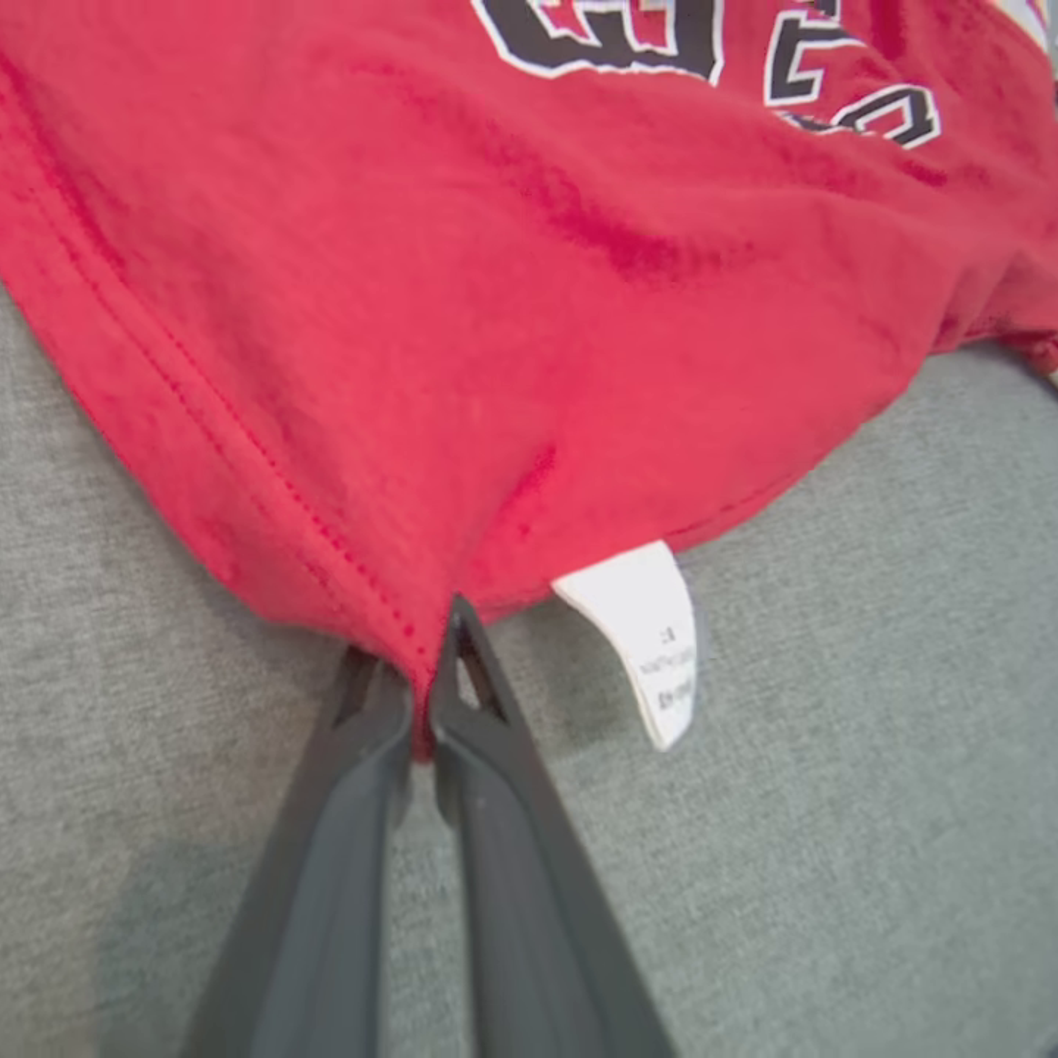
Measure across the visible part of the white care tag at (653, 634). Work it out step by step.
Actual size ≈ 2.7 cm
Opposite edges: (606, 562), (694, 697)
Size in pixels = √((694 − 606)² + (697 − 562)²) = 161 px
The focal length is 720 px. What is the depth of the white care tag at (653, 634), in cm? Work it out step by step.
Distance = focal length × actual size / size in pixels = 720 × 2.7 / 161 = 12.1 cm
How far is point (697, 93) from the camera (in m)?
0.187
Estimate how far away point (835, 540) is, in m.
0.168
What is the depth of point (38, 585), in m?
0.107
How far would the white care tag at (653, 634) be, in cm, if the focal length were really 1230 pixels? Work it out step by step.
Distance = focal length × actual size / size in pixels = 1230 × 2.7 / 161 = 20.6 cm
